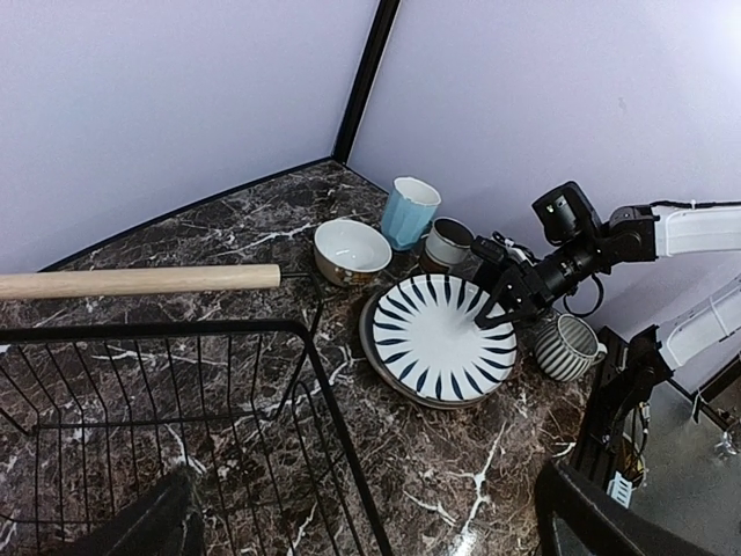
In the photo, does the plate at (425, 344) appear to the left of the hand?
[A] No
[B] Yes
A
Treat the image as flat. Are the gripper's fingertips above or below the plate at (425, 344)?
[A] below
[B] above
A
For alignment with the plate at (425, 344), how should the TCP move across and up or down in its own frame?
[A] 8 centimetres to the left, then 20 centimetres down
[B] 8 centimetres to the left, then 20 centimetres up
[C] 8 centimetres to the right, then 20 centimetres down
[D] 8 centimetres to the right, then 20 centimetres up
C
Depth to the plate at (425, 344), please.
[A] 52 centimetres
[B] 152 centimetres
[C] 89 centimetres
A
